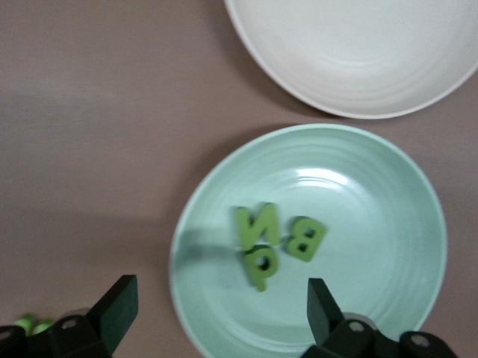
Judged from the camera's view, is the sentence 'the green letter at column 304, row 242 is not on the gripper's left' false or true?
true
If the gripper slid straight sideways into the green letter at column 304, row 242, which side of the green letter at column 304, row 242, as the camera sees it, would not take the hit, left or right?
right
